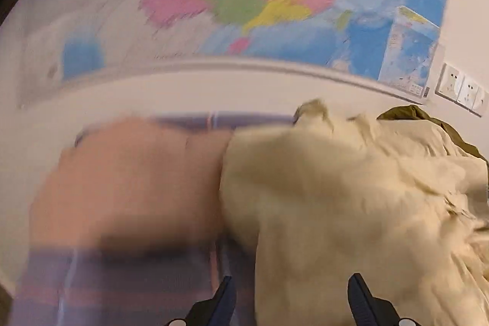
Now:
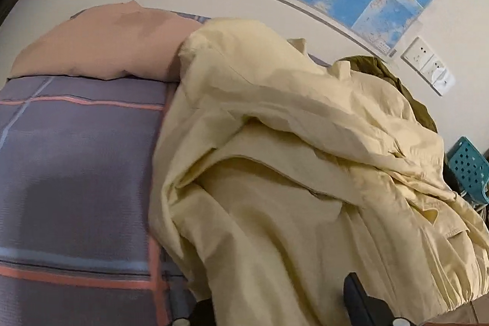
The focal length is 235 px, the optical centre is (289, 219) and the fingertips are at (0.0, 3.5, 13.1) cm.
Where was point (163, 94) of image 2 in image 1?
[208, 269]
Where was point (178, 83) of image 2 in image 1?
[218, 243]
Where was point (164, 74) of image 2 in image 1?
[200, 236]
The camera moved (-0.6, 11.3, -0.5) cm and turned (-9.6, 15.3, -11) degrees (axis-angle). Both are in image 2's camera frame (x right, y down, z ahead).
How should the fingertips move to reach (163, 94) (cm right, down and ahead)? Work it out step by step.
In image 1: (208, 269)
Lens distortion: too large to triangulate
Depth ≈ 16.9 cm
Right of the camera ≈ -11.5 cm
Down from the camera ≈ -11.4 cm
From the fingertips = (right, down, depth) - fingertips = (-11.5, -11.4, 16.9) - (0.0, 3.5, 13.1) = (-11.5, -14.9, 3.8) cm
Between the fingers? no
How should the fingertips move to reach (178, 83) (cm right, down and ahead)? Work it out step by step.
In image 1: (218, 243)
Lens distortion: too large to triangulate
Depth ≈ 18.9 cm
Right of the camera ≈ -11.3 cm
Down from the camera ≈ -13.8 cm
From the fingertips = (right, down, depth) - fingertips = (-11.3, -13.8, 18.9) - (0.0, 3.5, 13.1) = (-11.3, -17.3, 5.8) cm
Between the fingers? no
